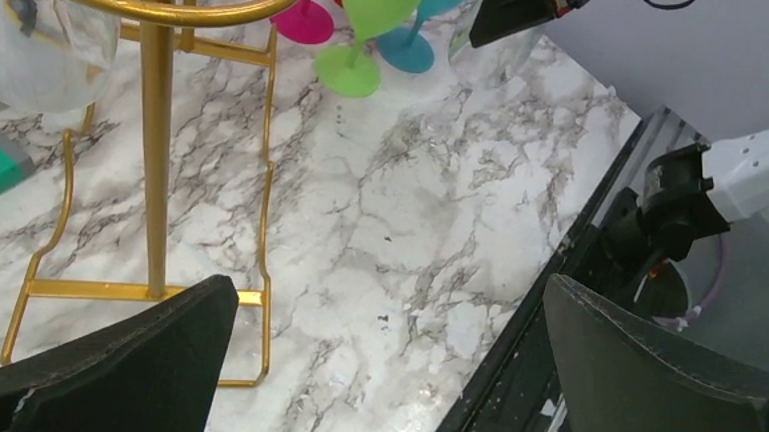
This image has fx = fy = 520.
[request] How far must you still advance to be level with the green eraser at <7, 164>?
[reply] 19.4 cm from the fingertips.
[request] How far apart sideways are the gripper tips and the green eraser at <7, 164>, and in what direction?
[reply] 29.1 cm to the left or so.
